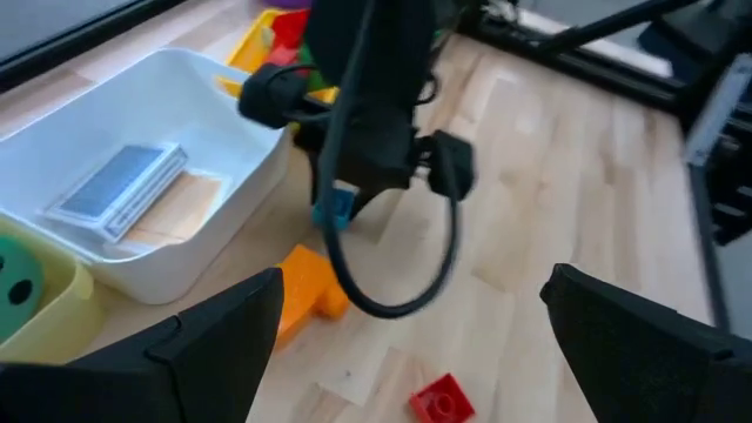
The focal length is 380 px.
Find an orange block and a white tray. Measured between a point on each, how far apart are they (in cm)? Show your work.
Orange block: pixel (314, 295), depth ≈ 27.5 cm
White tray: pixel (162, 103), depth ≈ 35.5 cm
Offset across the image ≈ 22.6 cm
Depth offset = 35.5 - 27.5 = 8.0 cm
Total distance = √(offset across the image² + depth offset²) = √(22.6² + 8.0²) = 24.0 cm
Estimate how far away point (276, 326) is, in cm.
10.2
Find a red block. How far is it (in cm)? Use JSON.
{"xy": [440, 404], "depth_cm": 26.1}
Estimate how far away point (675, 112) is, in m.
0.573
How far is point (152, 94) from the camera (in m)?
0.342
